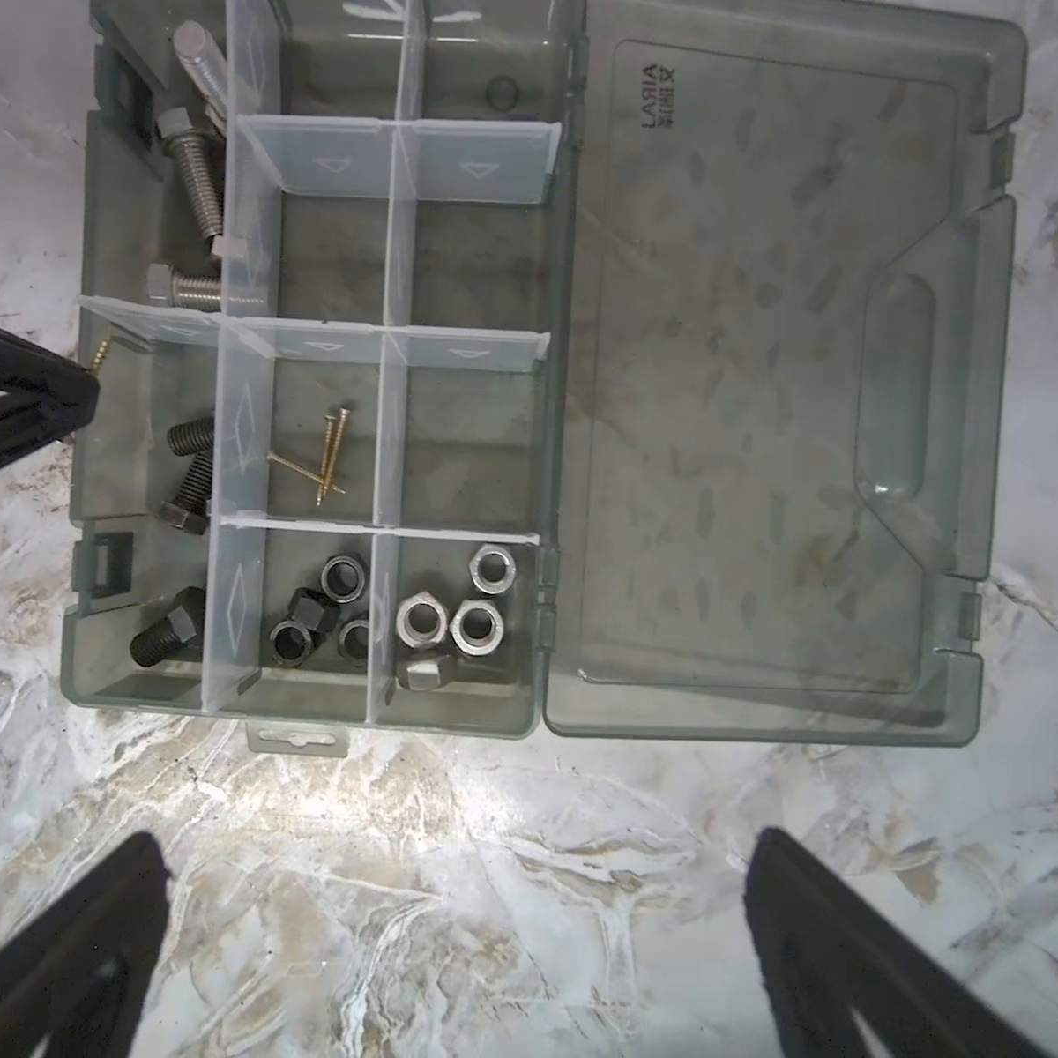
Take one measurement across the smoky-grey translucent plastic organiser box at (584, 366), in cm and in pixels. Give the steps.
Physical span ≈ 40.7 cm
Endpoints: (81, 354), (1001, 377)
Apparent span = √((1001 − 81)² + (377 − 354)²) = 920 px
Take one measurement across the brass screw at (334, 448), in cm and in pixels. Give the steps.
Physical span ≈ 4.3 cm
Endpoints: (322, 498), (345, 406)
Apparent span = √((345 − 322)² + (498 − 406)²) = 95 px
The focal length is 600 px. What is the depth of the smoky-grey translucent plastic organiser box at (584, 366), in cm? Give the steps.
Distance = focal length × physical span / apparent span = 600 × 40.7 / 920 = 26.5 cm
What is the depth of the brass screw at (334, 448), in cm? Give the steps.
Distance = focal length × physical span / apparent span = 600 × 4.3 / 95 = 27.2 cm
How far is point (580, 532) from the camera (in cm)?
28.4
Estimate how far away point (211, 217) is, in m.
0.27
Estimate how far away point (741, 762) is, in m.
0.28
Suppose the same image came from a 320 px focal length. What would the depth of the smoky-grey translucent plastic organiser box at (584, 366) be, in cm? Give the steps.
Distance = focal length × physical span / apparent span = 320 × 40.7 / 920 = 14.2 cm
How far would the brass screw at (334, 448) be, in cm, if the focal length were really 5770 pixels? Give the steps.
Distance = focal length × physical span / apparent span = 5770 × 4.3 / 95 = 261.2 cm
